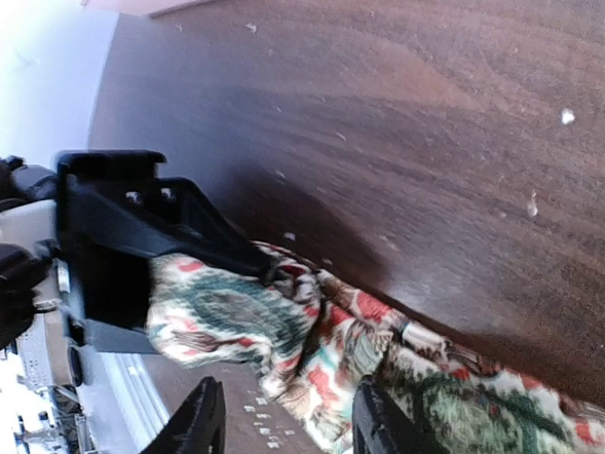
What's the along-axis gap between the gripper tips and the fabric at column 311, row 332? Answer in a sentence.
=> Depth-wise, along the approach, the fabric at column 311, row 332 lies in front of the fingers by 2.8 centimetres.
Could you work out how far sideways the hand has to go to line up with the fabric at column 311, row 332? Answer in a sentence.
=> The side offset from the fingertips to the fabric at column 311, row 332 works out to 0.9 centimetres to the right.
